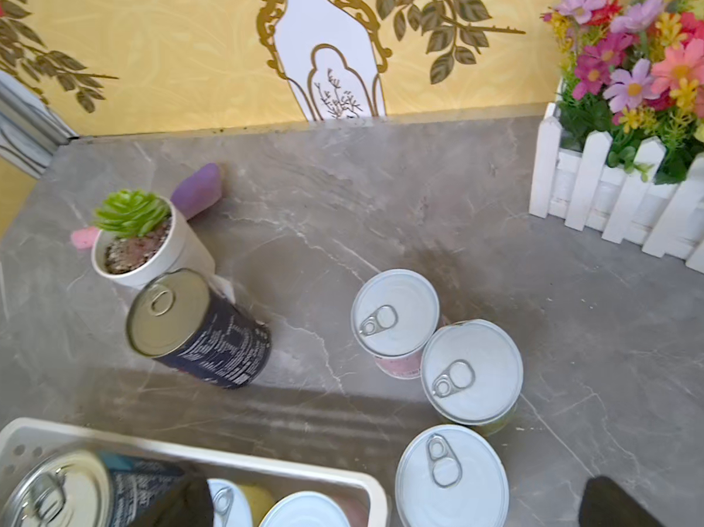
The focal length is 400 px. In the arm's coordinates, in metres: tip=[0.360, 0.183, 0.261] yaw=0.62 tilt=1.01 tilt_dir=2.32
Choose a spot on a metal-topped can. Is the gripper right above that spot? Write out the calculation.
Metal-topped can: pixel (452, 482)
Going straight down, the gripper lands at: (452, 515)
Gap right in the image ≈ 0.002 m
Gap up in the image ≈ 0.018 m
Image right, in the arm's axes = (cos(yaw), sin(yaw)) = (cos(0.62), sin(0.62)) = (0.814, 0.581)
Image up, in the arm's axes = (-sin(yaw), cos(yaw)) = (-0.581, 0.814)
Move = gap right · image right + gap up · image up = 0.002 · (0.814, 0.581) + 0.018 · (-0.581, 0.814) = (-0.009, 0.016) m
Target = tip + move = (0.360, 0.183) + (-0.009, 0.016) = (0.351, 0.199) m
Length of the move = √((-0.009)² + 0.016²) = 0.018 m
Lined up (within 0.02 m)? 0.018 < 0.02, so yes
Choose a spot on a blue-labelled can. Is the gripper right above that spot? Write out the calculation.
Blue-labelled can: pixel (186, 326)
Going straight down, the gripper lands at: (452, 515)
Gap right in the image ≈ -0.197 m
Gap up in the image ≈ 0.121 m
Image right, in the arm's axes = (cos(yaw), sin(yaw)) = (cos(0.62), sin(0.62)) = (0.814, 0.581)
Image up, in the arm's axes = (-sin(yaw), cos(yaw)) = (-0.581, 0.814)
Move = gap right · image right + gap up · image up = -0.197 · (0.814, 0.581) + 0.121 · (-0.581, 0.814) = (-0.231, -0.016) m
Target = tip + move = (0.360, 0.183) + (-0.231, -0.016) = (0.129, 0.167) m
Length of the move = √((-0.231)² + (-0.016)²) = 0.232 m
Lined up (within 0.02 m)? 0.232 ≥ 0.02, so no
